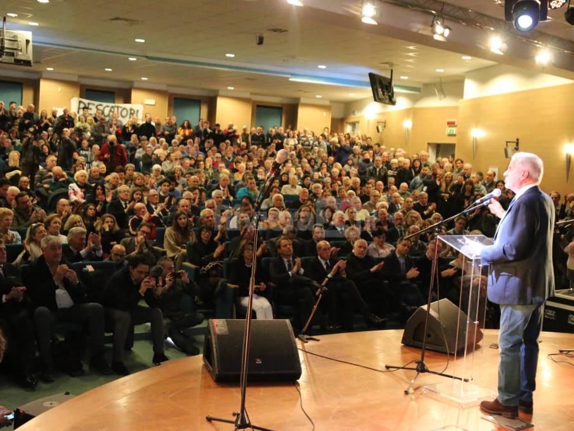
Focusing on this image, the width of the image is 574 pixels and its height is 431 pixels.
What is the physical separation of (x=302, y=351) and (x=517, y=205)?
173cm

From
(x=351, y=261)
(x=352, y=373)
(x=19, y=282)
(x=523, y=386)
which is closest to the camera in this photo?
(x=523, y=386)

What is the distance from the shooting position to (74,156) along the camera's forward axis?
10563mm

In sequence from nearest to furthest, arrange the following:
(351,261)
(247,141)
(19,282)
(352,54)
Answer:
1. (19,282)
2. (351,261)
3. (352,54)
4. (247,141)

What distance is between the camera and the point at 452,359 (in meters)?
3.85

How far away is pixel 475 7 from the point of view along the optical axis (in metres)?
7.23

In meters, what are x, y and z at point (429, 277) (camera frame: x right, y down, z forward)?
(1.53, 0.66, 6.43)

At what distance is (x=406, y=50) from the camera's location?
35.1ft

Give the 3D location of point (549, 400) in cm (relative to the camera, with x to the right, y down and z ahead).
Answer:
(143, 101, 325)

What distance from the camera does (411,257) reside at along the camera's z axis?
21.3 ft

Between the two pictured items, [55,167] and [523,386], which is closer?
[523,386]

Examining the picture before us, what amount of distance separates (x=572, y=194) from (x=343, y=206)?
3865 millimetres

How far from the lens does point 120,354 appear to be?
4558mm

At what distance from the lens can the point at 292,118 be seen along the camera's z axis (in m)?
21.0

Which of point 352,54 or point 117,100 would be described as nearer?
point 352,54

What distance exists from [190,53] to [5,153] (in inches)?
174

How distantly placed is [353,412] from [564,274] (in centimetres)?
551

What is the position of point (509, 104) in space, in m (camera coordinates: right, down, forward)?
(4.20, -2.09, 11.25)

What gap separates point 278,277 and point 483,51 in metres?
4.91

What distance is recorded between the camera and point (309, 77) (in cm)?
1548

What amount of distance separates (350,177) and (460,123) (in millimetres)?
2953

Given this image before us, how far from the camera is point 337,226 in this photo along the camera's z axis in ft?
24.6
